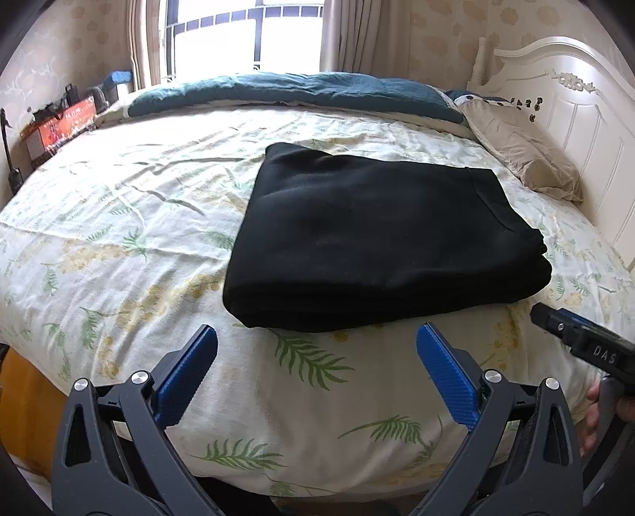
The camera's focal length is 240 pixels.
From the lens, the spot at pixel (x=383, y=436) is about 0.12m away.
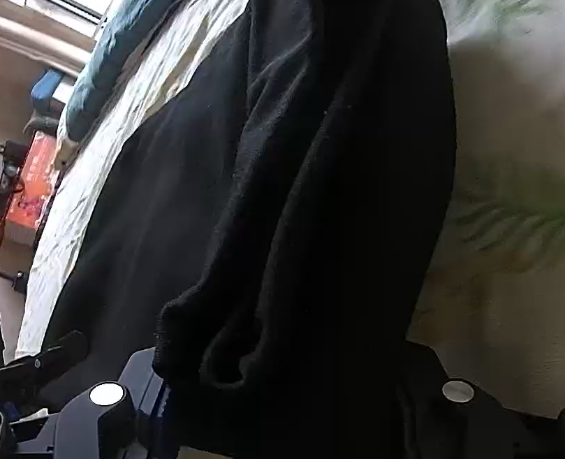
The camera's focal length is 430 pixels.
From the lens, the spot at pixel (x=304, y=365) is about 0.09m away.
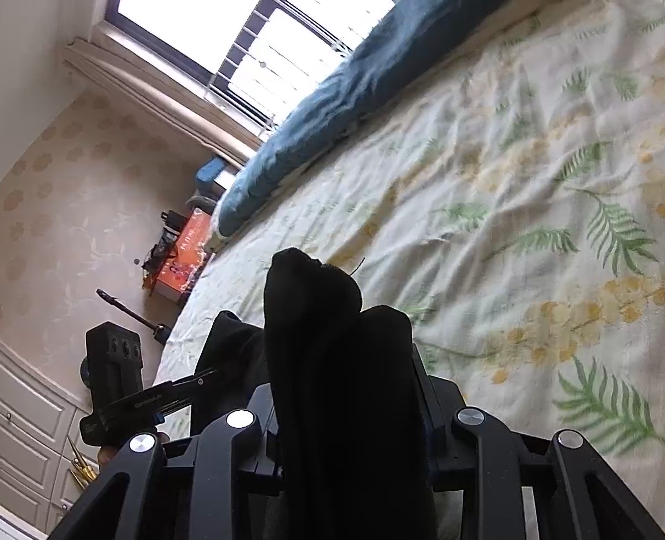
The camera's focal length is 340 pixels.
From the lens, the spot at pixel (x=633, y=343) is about 0.10m away.
